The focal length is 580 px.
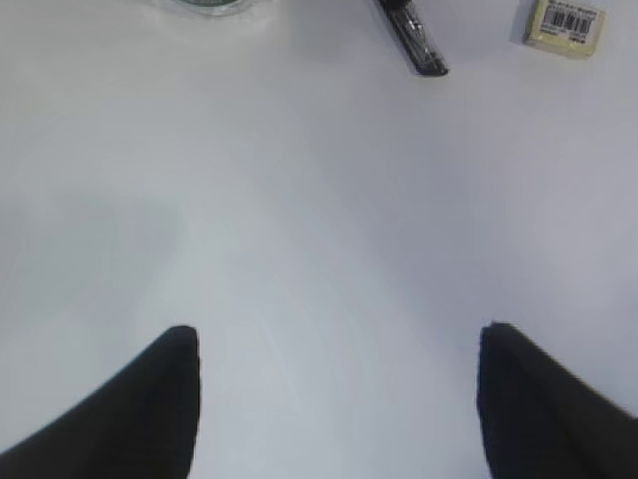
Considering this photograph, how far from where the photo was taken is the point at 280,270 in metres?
0.293

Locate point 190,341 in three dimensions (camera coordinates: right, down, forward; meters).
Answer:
(-0.024, 0.019, 0.112)

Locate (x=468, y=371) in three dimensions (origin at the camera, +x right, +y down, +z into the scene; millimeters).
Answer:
(76, 67, 299)

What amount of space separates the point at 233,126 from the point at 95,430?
0.720ft

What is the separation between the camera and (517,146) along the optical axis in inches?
11.28

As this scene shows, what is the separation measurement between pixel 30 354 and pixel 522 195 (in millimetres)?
256

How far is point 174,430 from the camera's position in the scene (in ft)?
0.343

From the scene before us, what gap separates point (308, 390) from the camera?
30.0 centimetres

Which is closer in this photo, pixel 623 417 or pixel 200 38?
pixel 623 417

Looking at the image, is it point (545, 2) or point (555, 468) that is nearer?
point (555, 468)

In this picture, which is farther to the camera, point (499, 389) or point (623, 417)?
point (499, 389)

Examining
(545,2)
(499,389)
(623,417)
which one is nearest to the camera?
(623,417)

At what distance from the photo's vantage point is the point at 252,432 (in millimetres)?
302

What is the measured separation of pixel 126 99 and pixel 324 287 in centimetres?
13.3

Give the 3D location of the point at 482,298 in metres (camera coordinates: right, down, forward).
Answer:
(0.083, 0.030, 0.295)

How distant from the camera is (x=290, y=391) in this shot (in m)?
0.300

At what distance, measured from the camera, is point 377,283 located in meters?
0.294

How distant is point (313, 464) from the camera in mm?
304

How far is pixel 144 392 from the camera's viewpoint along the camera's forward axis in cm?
9.2

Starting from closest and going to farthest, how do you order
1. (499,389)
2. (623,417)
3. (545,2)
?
(623,417) → (499,389) → (545,2)

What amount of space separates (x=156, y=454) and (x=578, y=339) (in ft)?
0.840

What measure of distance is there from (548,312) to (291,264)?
13.2 cm

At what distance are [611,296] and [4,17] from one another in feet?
1.073
